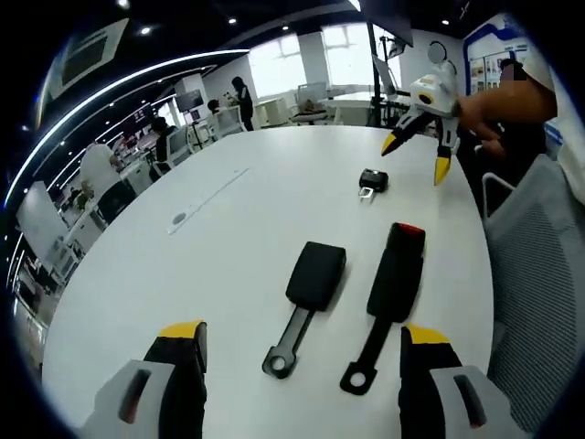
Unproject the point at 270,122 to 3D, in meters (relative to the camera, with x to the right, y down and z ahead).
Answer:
(-0.650, -2.321, 3.534)

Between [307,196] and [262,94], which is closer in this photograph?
[307,196]

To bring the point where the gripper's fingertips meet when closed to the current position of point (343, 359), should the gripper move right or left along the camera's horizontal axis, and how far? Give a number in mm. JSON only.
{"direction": "right", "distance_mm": 36}

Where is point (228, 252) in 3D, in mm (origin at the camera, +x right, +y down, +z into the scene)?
(-112, 30, 280)

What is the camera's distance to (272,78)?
3772 millimetres

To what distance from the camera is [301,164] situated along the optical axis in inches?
18.10

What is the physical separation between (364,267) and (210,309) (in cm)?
19.9

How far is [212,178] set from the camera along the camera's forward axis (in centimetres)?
50.5

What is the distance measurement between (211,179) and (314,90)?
10.180 feet

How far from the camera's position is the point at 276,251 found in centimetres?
26.7

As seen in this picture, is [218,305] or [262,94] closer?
[218,305]

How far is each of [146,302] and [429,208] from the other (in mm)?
499

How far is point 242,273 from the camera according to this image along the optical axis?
0.248 metres

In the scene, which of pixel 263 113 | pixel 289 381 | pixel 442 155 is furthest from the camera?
pixel 263 113

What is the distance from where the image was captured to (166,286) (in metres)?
0.247

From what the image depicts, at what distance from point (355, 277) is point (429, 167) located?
0.363m

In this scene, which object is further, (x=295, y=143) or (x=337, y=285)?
(x=295, y=143)

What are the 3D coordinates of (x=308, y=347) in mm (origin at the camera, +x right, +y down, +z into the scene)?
(7, 113, 169)

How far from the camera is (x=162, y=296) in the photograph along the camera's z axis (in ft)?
0.764

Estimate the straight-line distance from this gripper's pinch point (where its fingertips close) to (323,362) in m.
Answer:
0.078

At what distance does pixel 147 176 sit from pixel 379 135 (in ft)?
8.303

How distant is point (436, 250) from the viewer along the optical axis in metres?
0.221

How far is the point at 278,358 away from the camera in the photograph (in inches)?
6.30

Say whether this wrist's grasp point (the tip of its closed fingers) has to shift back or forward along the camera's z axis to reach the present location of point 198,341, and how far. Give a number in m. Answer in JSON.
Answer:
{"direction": "back", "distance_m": 0.040}

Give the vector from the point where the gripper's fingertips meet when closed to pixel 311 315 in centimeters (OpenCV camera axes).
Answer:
(0.7, 2.9, 7.6)

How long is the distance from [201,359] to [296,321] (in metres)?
0.128

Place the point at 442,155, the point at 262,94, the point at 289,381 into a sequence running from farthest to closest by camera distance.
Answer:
1. the point at 262,94
2. the point at 442,155
3. the point at 289,381
